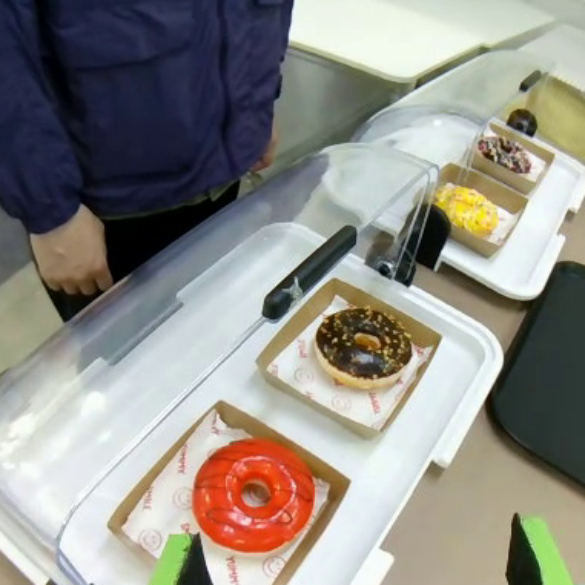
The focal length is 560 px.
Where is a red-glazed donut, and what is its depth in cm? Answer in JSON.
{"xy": [251, 524], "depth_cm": 39.5}
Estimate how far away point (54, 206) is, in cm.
49.9
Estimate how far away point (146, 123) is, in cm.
54.8
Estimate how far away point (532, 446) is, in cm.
51.9
